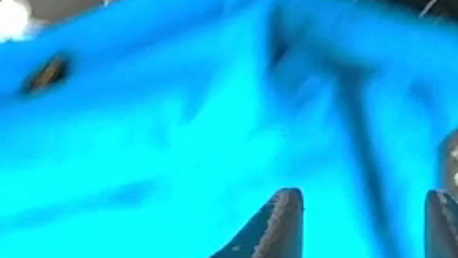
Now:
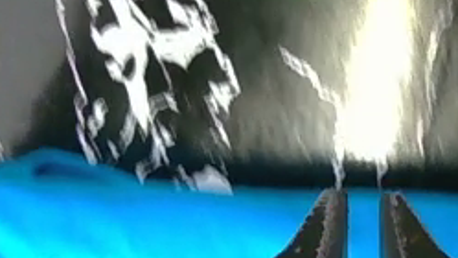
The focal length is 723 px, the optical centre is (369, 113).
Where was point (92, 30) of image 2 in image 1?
out of view
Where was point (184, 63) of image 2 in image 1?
out of view
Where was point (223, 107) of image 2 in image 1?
out of view
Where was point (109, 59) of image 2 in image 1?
out of view
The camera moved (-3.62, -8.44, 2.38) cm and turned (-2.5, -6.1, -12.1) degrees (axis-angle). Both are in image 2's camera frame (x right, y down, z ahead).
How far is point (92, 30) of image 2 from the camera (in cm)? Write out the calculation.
In image 1: out of view, so can't triangulate
Depth by eye ≈ 22.0 cm
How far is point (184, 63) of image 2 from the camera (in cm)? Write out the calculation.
In image 1: out of view, so can't triangulate
Depth by eye ≈ 21.0 cm
